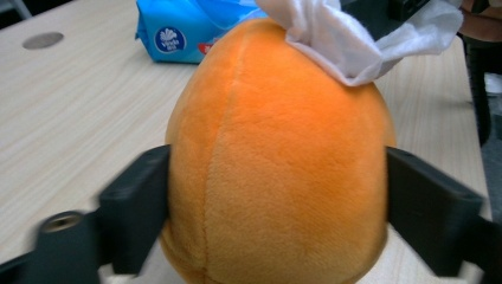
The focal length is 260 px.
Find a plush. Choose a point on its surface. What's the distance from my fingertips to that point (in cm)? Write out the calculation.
Where the fingertips would meet: pixel (272, 159), depth ≈ 11.4 cm
Plush: pixel (280, 134), depth ≈ 7.1 cm
Forward = object depth − fingertip depth = 7.1 − 11.4 = -4.3 cm
Right of the fingertips ≈ -0.2 cm
Down from the fingertips ≈ -1.0 cm
Distance = √(forward² + right² + down²) = √((-4.3)² + (-0.2)² + (-1.0)²) = 4.4 cm
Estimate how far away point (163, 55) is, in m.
0.290
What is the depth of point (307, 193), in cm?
7.0
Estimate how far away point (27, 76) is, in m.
0.292
